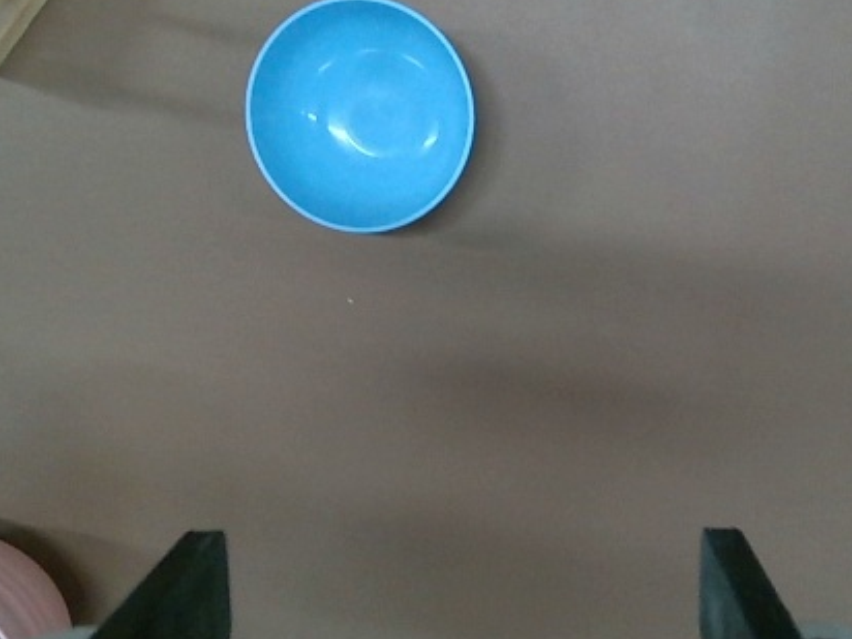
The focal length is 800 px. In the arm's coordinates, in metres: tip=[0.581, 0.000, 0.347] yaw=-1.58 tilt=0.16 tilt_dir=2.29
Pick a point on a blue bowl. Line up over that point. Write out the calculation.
Blue bowl: pixel (360, 110)
Where the gripper would land: (569, 231)
Offset right in the image ≈ -0.128 m
Offset up in the image ≈ 0.078 m
Image right, in the arm's axes = (cos(yaw), sin(yaw)) = (cos(-1.58), sin(-1.58)) = (-0.009, -1.000)
Image up, in the arm's axes = (-sin(yaw), cos(yaw)) = (1.000, -0.009)
Move = offset right × image right + offset up × image up = -0.128 × (-0.009, -1.000) + 0.078 × (1.000, -0.009) = (0.079, 0.127) m
Target = tip + move = (0.581, 0.000) + (0.079, 0.127) = (0.660, 0.127) m
Length of the move = √(0.079² + 0.127²) = 0.150 m
Lined up before moving (within 0.02 m)? 0.150 ≥ 0.02, so no
